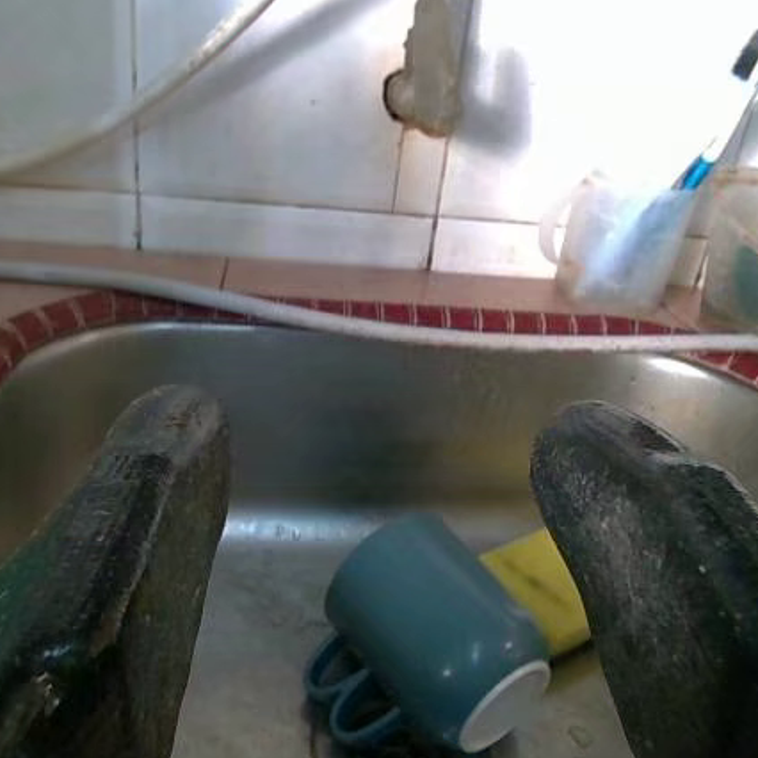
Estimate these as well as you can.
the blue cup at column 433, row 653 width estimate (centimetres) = 10.5
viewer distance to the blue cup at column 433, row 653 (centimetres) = 32.2
